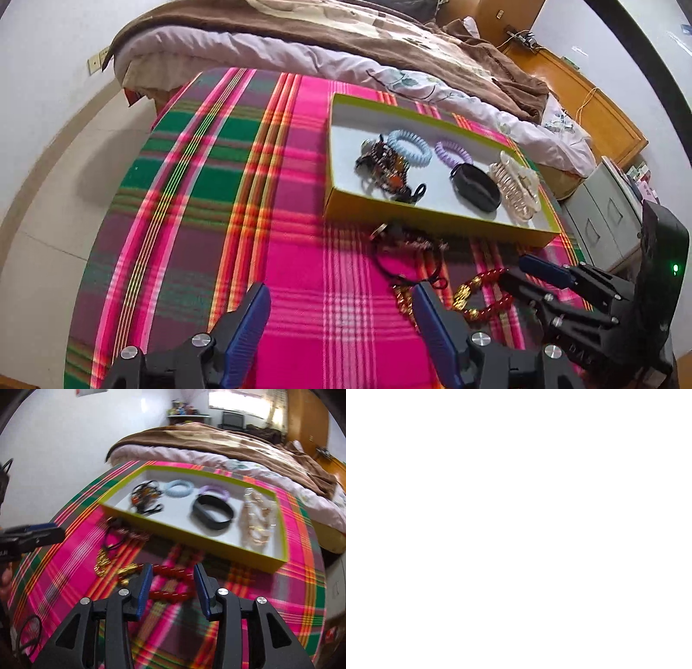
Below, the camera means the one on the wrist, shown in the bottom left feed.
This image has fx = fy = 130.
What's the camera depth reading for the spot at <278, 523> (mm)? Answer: 152 millimeters
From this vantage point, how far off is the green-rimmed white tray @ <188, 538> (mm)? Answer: 146 millimeters
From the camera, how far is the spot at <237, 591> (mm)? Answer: 122 millimeters
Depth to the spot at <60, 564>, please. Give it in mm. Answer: 153 millimeters
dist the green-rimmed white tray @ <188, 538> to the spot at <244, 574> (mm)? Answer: 81 millimeters
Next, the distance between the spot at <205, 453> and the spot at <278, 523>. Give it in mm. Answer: 538 millimeters
